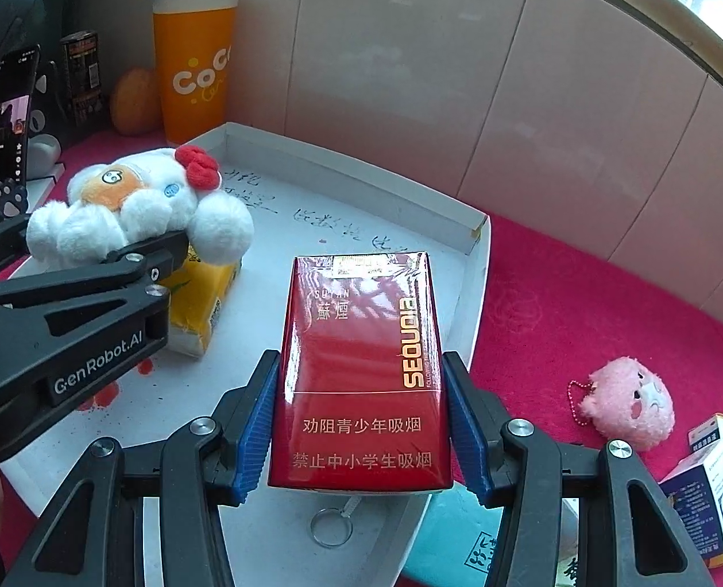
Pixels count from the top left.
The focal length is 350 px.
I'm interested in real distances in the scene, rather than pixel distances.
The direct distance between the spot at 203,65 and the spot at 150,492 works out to twelve inches.
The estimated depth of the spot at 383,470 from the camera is three inches.
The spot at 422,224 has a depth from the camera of eleven inches.
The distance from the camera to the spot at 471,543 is five inches.
